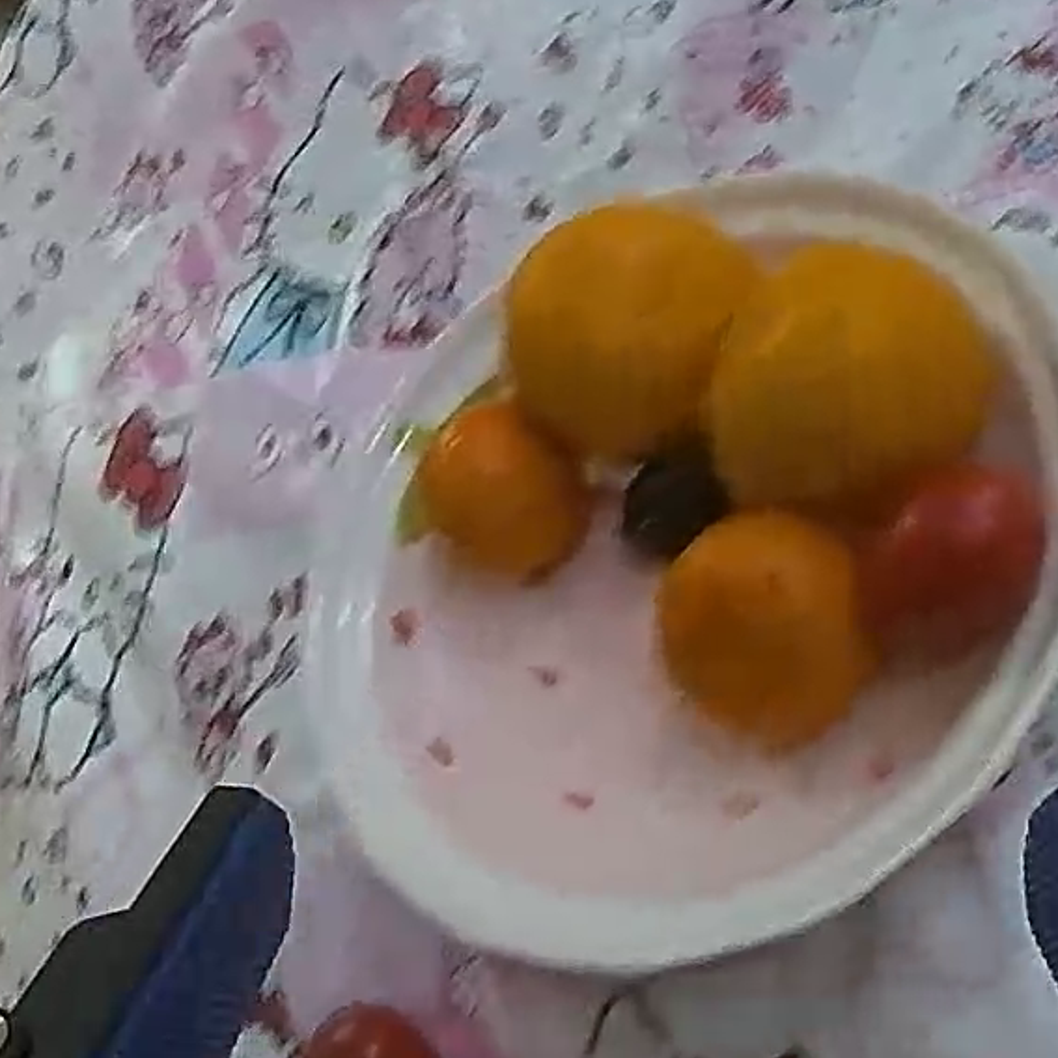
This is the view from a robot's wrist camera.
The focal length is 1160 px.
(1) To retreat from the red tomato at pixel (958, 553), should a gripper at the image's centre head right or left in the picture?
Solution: left
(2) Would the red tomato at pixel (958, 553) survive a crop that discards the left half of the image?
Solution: yes
